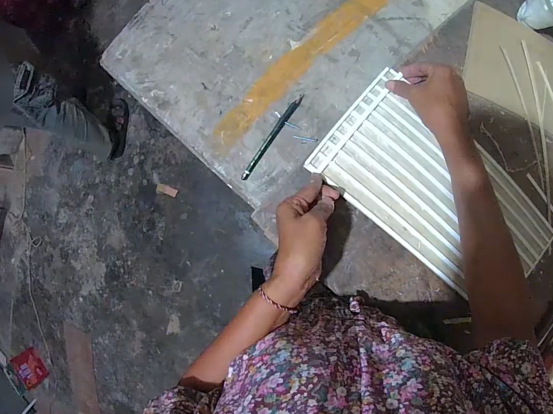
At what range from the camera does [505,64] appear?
320mm

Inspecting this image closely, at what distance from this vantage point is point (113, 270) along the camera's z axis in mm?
1483

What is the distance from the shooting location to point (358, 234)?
379mm

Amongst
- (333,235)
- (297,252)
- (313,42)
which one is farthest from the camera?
(313,42)

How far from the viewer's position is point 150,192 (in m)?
1.410

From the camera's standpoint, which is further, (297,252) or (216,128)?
(216,128)

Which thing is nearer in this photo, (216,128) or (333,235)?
(333,235)

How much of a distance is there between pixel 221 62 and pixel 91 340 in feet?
6.142

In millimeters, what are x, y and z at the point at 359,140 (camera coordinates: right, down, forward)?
(98, -83, 366)

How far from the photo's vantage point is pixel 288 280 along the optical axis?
0.293 m

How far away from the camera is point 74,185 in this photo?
148.8 centimetres

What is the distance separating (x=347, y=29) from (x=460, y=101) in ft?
0.764

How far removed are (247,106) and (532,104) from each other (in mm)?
413

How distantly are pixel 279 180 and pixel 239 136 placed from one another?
88 mm

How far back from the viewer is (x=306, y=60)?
0.430m

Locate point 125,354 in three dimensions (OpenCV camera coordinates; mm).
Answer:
(-905, 802, 1520)

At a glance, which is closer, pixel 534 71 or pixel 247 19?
pixel 534 71

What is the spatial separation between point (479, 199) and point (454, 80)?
133 mm

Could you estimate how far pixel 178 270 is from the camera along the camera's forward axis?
4.608 ft

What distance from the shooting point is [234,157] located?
45.1 cm

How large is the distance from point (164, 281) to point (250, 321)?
4.095 feet

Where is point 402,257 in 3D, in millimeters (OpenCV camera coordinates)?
(158, 62, 370)

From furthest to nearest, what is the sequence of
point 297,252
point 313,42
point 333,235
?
point 313,42 > point 333,235 > point 297,252
